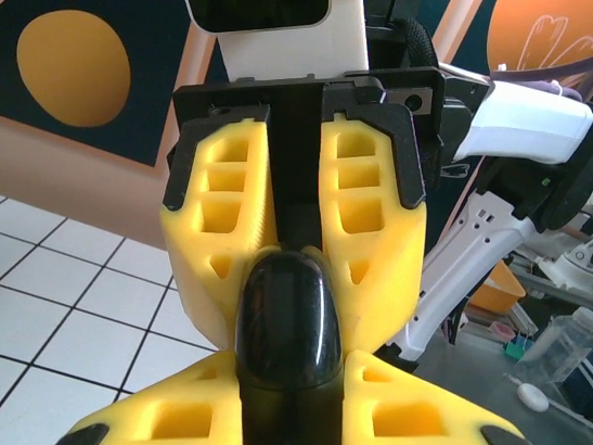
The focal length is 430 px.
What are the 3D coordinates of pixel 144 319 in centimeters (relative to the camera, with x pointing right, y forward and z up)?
(-20.6, 57.3, -13.2)

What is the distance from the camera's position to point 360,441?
0.202ft

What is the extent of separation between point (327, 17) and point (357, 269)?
87mm

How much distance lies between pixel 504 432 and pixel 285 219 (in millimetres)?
107

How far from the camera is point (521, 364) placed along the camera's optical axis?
80.7 centimetres

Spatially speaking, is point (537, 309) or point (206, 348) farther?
point (537, 309)

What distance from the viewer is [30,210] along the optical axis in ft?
2.237

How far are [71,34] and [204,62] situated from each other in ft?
0.675

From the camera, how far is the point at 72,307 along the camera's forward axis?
0.543 metres

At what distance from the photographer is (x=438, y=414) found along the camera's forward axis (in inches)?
2.69

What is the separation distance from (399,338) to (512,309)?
2.415ft

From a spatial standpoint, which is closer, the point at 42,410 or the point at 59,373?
the point at 42,410

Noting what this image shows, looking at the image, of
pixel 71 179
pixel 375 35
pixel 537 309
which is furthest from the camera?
pixel 537 309

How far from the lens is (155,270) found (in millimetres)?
671

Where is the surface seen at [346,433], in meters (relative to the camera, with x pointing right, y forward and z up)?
(0.007, 0.064, -0.032)

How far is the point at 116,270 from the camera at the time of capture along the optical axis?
2.083ft

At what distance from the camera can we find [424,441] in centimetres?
6.1

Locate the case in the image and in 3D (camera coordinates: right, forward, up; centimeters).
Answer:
(288, 329), at (-0.1, 7.8, -1.9)
